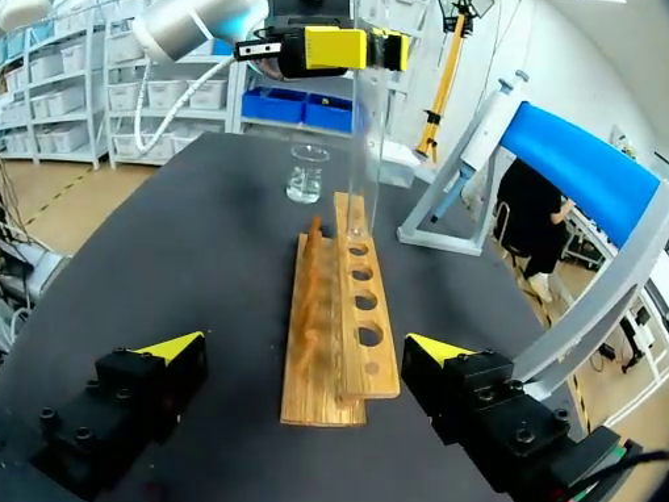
Where along the depth axis is point <406, 289>, counting from the camera? A rough figure will do. Answer in a sentence.
I'd say 0.4 metres.
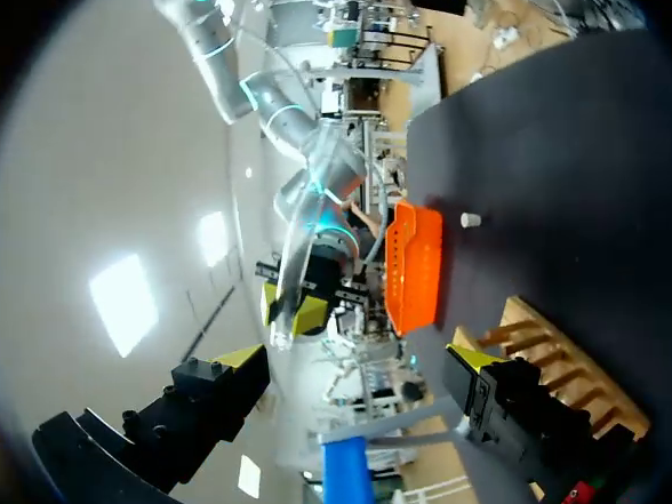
Where along the depth axis is point <370, 445>, counting from the camera? A rough figure will do. Answer in a sentence.
I'd say 0.3 metres.
